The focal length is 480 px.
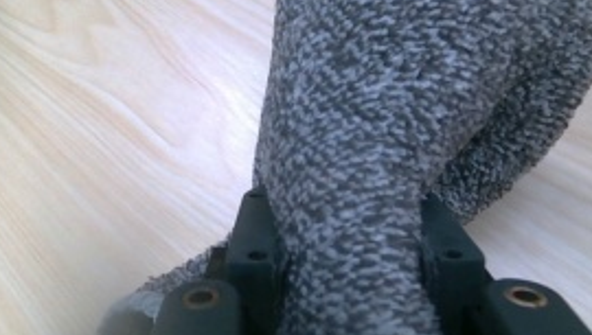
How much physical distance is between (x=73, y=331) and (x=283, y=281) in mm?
138

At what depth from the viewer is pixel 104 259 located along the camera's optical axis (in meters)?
0.19

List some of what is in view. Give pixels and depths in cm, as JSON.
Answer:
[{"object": "grey fuzzy cloth", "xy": [424, 73], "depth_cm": 8.4}]

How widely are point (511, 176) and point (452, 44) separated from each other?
47 millimetres

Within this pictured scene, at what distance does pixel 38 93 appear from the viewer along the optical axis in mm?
237

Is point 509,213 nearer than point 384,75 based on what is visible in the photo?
No

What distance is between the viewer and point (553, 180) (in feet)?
0.52

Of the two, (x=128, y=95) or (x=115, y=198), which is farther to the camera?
(x=128, y=95)

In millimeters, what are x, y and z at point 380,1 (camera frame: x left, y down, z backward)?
(-16, -31, -90)

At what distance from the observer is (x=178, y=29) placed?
231mm

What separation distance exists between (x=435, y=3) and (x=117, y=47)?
0.623 feet

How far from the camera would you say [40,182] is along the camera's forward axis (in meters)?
0.21

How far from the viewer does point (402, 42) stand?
8.6 cm

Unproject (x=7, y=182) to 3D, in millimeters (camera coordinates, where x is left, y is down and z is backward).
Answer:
(134, 7, -219)

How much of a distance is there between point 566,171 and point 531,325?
0.12m

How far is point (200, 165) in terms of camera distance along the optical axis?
0.20 meters

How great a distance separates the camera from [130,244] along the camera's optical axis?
0.19m

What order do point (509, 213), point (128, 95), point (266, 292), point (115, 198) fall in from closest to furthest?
point (266, 292) < point (509, 213) < point (115, 198) < point (128, 95)
